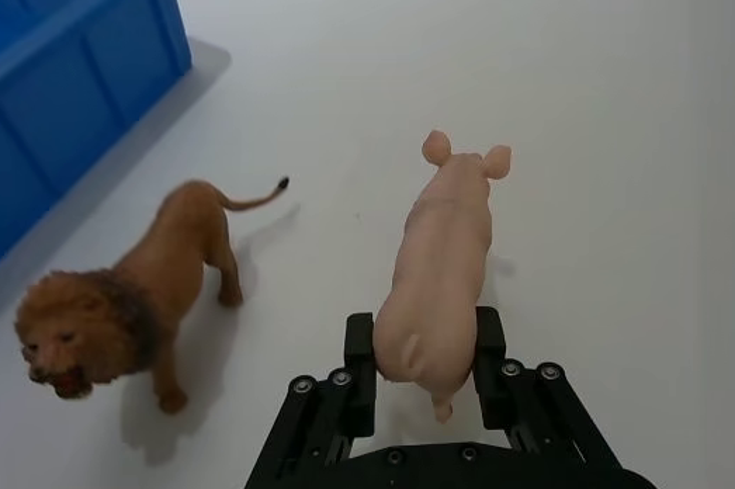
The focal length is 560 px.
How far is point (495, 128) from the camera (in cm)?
29.7
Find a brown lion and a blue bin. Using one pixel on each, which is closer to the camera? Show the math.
Brown lion: pixel (139, 291), depth ≈ 16.0 cm
Blue bin: pixel (90, 9), depth ≈ 22.7 cm
Comparison: 16.0 < 22.7
Closer to the camera: brown lion
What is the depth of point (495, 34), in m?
0.353
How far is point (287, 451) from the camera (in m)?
0.122
